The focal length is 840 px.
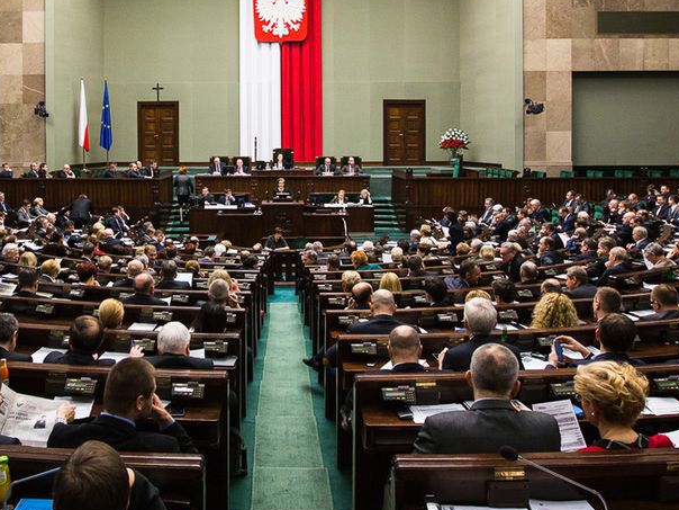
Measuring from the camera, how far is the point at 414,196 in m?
19.0

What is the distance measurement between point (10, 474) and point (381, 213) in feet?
56.5

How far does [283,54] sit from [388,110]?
3.48m

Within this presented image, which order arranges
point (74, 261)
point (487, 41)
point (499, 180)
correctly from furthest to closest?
1. point (487, 41)
2. point (499, 180)
3. point (74, 261)

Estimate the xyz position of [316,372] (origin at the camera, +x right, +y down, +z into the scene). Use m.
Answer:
(-0.22, 1.07, 7.78)

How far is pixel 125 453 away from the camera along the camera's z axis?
3.17 metres

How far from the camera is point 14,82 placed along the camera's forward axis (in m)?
20.6

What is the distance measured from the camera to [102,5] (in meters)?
24.2

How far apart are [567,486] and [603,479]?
0.15 metres

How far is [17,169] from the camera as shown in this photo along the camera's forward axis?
2080 centimetres

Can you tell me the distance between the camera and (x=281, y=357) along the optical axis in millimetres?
8542

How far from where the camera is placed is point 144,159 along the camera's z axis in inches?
965

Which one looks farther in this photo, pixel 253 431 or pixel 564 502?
pixel 253 431

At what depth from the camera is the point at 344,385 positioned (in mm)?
5527

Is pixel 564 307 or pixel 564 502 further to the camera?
pixel 564 307

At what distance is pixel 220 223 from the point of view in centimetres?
1687

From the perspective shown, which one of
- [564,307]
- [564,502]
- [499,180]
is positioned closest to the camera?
[564,502]

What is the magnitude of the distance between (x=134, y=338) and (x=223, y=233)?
37.5ft

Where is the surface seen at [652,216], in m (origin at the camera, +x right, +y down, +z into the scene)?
(5.43, -0.67, 14.99)

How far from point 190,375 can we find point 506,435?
1726 millimetres

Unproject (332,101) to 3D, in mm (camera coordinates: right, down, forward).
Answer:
(-229, -4496, 24616)

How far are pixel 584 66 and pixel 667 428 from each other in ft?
60.0

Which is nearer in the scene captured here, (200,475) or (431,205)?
(200,475)
